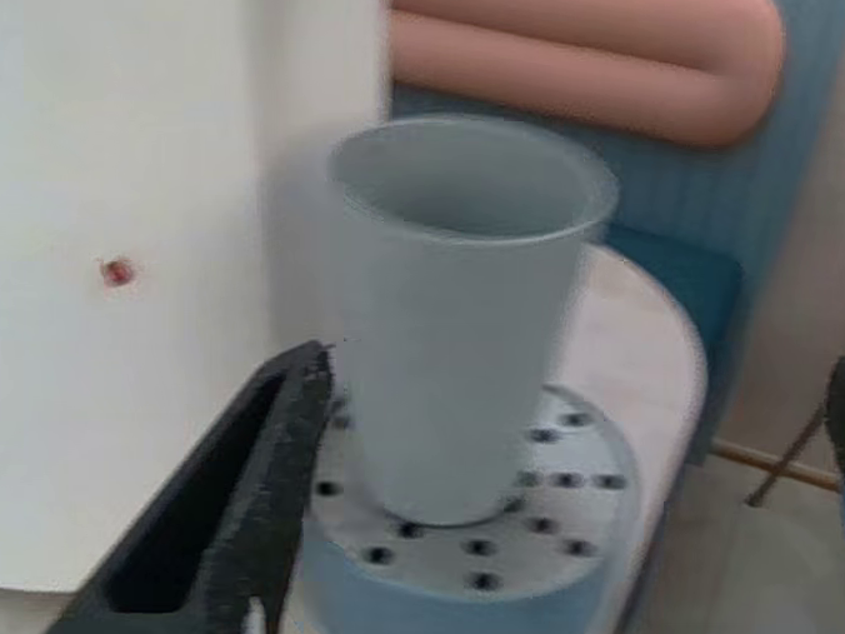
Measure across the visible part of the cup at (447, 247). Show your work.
Actual span ≈ 12.1 cm
Edge pixels: (366, 478), (494, 118)
Span in pixels = √((494 - 366)² + (478 - 118)²) = 382 px
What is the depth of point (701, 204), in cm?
118.1
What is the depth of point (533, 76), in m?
1.123
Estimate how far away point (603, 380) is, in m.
0.444
